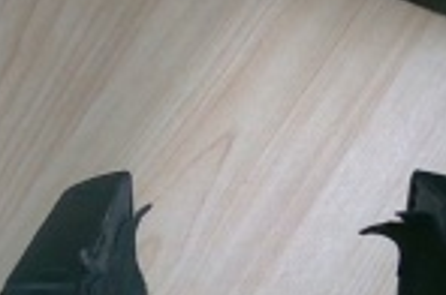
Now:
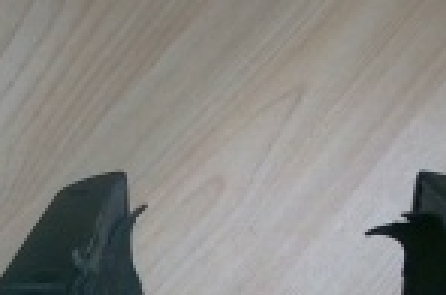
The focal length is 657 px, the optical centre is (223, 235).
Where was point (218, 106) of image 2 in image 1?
[146, 164]
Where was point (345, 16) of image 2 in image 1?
[268, 54]
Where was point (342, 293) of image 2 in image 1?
out of view
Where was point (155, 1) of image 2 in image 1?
[69, 64]
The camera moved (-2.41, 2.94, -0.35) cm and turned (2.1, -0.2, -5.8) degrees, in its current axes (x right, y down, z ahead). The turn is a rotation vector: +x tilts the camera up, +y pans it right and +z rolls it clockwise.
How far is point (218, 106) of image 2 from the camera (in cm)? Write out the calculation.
Same point in image 1: (146, 164)
Lens distortion: small
With the camera's turn undone = (146, 164) rotated by (-2.1, 0.2, 5.8) degrees = (155, 181)
Parallax in y = 181 - 106 = 75 px
Pixels from centre = 181 - 235 = -54 px
Depth = (focal length × move down - pixels from centre × move ahead) / parallax = (657 × 2.94 - (-54) × (-0.35)) / 75 = (1931.58 - 18.9) / 75 = 1912.68 / 75 = 25.5 cm
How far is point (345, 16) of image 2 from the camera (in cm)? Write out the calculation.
Same point in image 1: (268, 54)
Lens distortion: small
With the camera's turn undone = (268, 54) rotated by (-2.1, 0.2, 5.8) degrees = (287, 85)
Parallax in y = 85 - 16 = 69 px
Pixels from centre = 85 - 235 = -150 px
Depth = (focal length × move down - pixels from centre × move ahead) / parallax = (657 × 2.94 - (-150) × (-0.35)) / 69 = (1931.58 - 52.5) / 69 = 1879.08 / 69 = 27.2 cm
